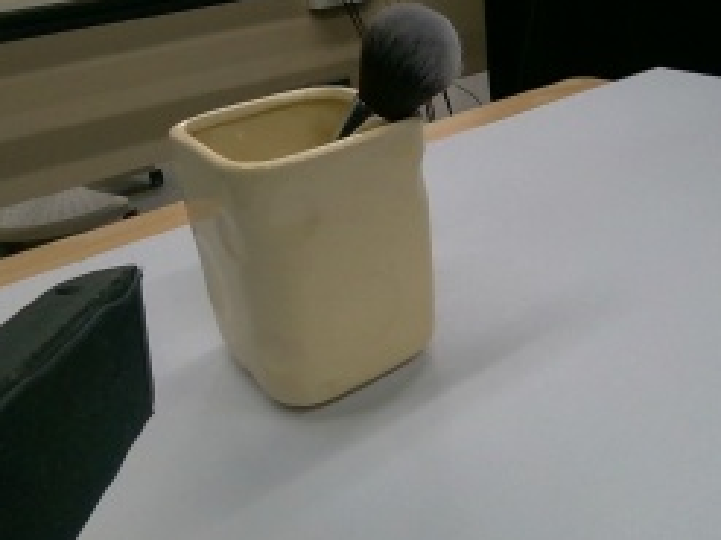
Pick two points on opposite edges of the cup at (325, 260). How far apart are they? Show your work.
Actual size: about 13.2 cm
Edge pixels: (288, 91), (355, 390)
Size in the image = sqrt((355 - 288)^2 + (390 - 91)^2) = 306 px
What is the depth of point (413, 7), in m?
0.215
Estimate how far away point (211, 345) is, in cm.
30.9
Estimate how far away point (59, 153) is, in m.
1.352
